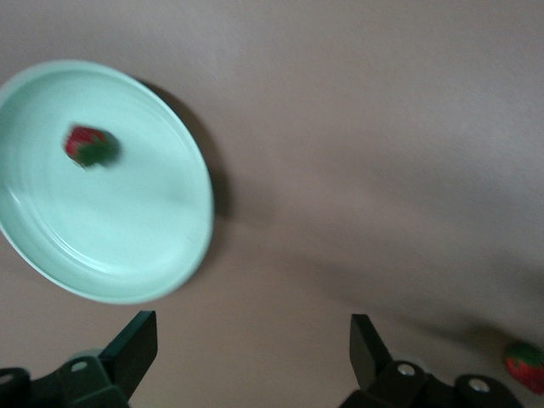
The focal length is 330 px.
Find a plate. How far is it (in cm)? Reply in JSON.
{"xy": [128, 246], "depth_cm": 29.7}
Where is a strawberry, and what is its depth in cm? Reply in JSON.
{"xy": [525, 365], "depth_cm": 27.3}
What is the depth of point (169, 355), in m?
0.340
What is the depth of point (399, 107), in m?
0.241
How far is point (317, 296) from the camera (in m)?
0.297
